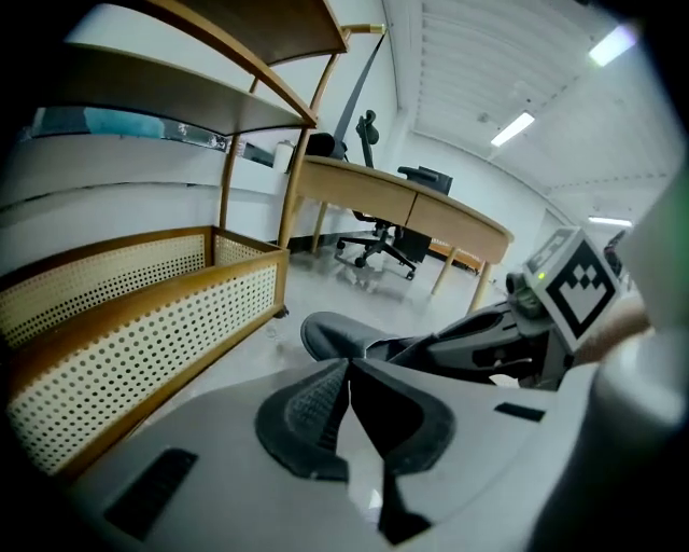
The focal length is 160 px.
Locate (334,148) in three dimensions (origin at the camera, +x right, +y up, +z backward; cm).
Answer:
(-5.6, 65.5, -69.8)

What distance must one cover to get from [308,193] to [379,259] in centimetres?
104.9

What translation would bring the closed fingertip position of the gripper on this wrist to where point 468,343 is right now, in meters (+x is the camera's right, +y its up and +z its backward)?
(0.109, -0.010, -0.016)

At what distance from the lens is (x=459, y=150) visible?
2.878 metres

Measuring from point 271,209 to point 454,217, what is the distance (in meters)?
0.700

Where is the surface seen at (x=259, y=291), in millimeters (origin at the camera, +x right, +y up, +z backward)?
(-166, -29, -294)

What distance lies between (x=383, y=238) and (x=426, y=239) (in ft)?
2.659

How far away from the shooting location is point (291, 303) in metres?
0.500

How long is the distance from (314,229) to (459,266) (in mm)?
3571

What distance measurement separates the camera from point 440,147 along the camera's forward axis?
2.990 metres

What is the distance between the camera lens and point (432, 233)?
506 millimetres

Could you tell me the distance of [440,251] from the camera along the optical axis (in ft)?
10.593

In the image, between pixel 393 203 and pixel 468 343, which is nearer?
pixel 468 343

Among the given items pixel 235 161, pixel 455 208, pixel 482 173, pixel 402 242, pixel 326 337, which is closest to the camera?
pixel 326 337

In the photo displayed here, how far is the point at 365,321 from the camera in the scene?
20.68 inches

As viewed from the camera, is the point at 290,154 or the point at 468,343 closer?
the point at 468,343

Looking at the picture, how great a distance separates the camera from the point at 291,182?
30.0 centimetres

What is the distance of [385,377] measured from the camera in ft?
0.254

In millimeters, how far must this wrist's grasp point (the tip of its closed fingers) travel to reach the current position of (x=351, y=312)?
453

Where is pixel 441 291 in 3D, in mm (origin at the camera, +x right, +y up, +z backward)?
(737, -114, -1130)

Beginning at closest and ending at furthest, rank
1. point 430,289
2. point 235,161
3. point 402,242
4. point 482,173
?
point 235,161
point 430,289
point 402,242
point 482,173

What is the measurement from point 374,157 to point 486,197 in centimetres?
305.9

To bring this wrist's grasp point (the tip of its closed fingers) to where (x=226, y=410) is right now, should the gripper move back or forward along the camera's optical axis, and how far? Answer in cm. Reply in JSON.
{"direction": "back", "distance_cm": 6.6}

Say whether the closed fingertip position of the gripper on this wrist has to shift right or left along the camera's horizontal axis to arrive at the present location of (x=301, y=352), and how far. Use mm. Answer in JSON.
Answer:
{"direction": "left", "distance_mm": 107}

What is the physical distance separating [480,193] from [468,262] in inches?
70.95

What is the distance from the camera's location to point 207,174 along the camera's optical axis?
30.4 centimetres
